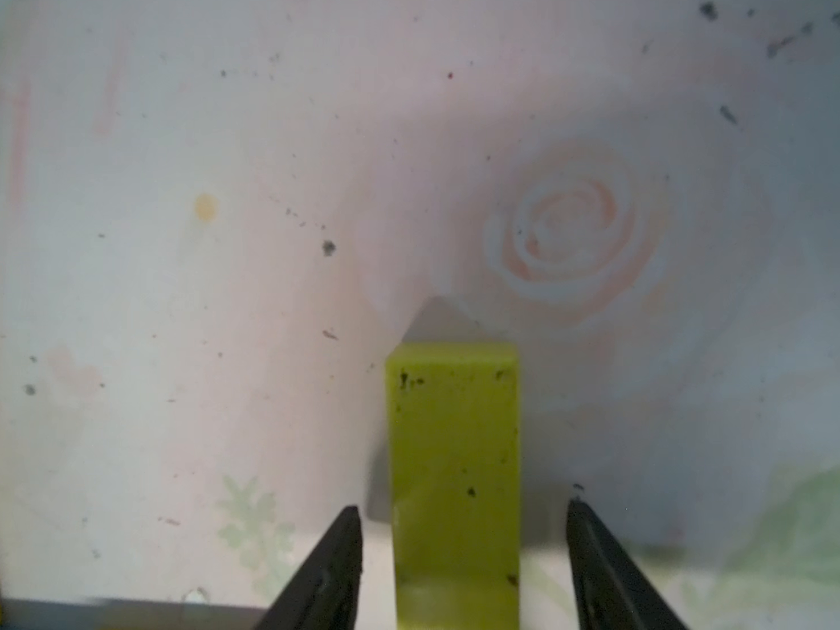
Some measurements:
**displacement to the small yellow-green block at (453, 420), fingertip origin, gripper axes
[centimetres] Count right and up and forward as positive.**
(0.0, 2.9, 0.0)

